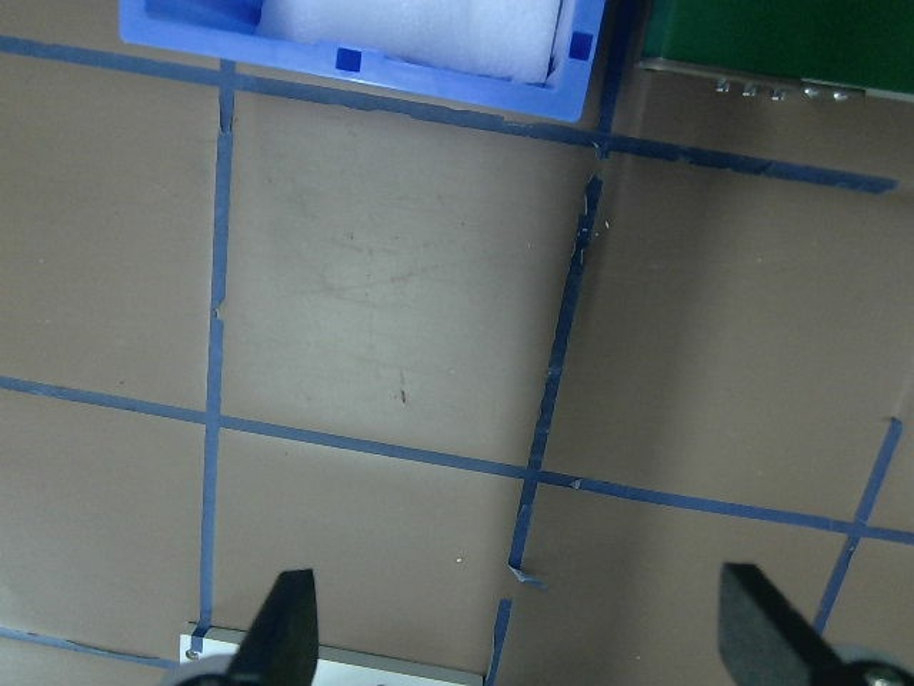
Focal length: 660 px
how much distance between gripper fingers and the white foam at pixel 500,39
approx. 31.0 centimetres
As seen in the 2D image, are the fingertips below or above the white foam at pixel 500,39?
below
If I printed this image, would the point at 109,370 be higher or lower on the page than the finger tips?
higher
